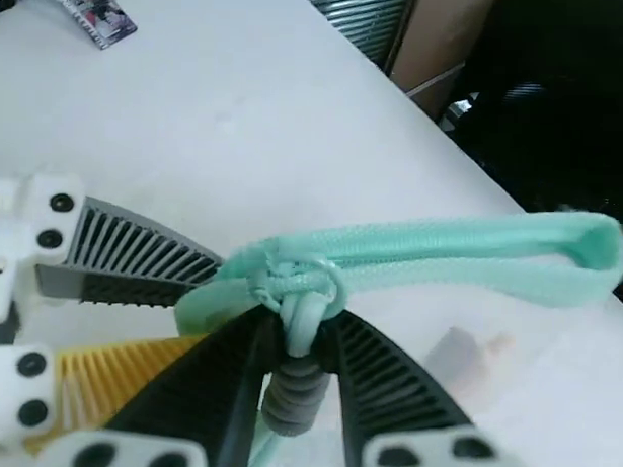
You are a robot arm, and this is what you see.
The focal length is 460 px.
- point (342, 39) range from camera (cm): 53.5
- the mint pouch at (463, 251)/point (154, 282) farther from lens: point (154, 282)
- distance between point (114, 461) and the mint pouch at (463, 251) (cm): 9.1
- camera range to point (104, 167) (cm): 36.0
